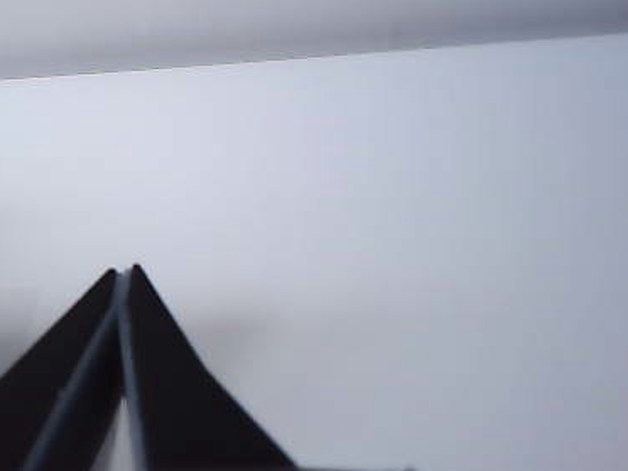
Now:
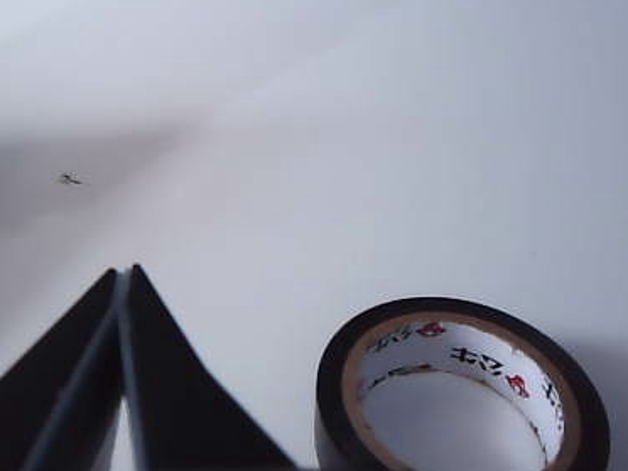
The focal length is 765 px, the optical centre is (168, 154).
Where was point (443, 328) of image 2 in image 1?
out of view
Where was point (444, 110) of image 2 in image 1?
[512, 302]
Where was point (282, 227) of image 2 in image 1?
[358, 438]
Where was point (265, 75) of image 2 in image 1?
[334, 256]
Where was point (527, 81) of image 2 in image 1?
[593, 269]
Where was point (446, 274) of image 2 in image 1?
out of view
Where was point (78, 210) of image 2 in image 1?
hidden
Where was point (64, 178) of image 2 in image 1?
hidden
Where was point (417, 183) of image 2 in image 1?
[489, 389]
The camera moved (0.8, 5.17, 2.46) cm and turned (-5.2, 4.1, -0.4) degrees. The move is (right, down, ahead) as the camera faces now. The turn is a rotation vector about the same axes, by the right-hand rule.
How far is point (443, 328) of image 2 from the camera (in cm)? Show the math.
Match in image 1: out of view, so can't triangulate
Estimated depth ≈ 20.1 cm
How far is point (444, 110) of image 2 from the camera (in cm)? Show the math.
Match in image 1: (512, 302)
Lens distortion: small
Without the rotation = (512, 302) rotated by (5.2, -4.1, 0.4) degrees = (443, 230)
Shift in y = 230 - 110 = 120 px
Pixels from centre = 230 - 154 = 76 px
Depth = (focal length * move down - pixels from centre * move ahead) / shift = (765 * 5.17 - 76 * 2.46) / 120 = (3955.05 - 186.96) / 120 = 3768.09 / 120 = 31.4 cm
